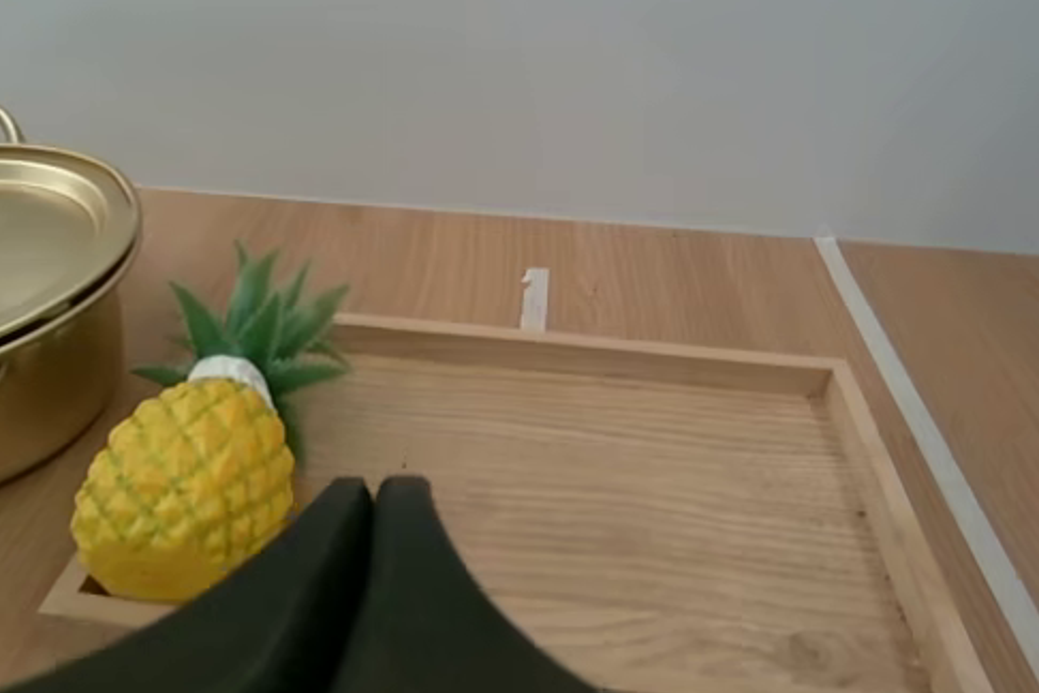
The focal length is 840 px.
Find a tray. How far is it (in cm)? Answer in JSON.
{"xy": [687, 516], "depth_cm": 28.9}
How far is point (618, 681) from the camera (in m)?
0.223
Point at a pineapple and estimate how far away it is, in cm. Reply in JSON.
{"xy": [189, 493], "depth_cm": 22.1}
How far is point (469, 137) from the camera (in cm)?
47.3
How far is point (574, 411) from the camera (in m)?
0.334
